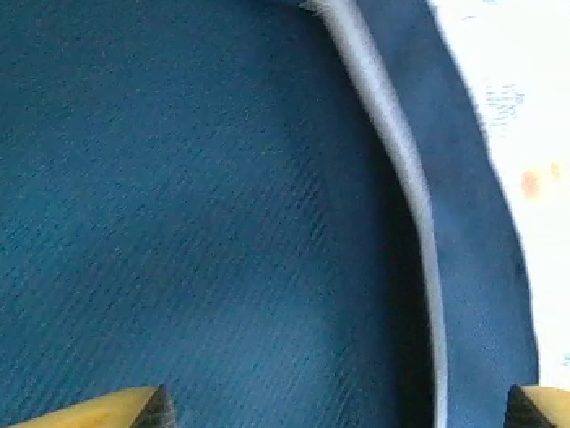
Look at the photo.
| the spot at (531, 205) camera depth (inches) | 19.7 |
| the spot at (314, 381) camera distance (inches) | 6.9 |
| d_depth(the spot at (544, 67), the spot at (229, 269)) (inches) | 13.8 |
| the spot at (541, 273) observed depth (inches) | 19.9 |
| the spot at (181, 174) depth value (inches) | 6.8 |
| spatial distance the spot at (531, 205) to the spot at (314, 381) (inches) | 15.0 |
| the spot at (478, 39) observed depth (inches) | 18.2 |
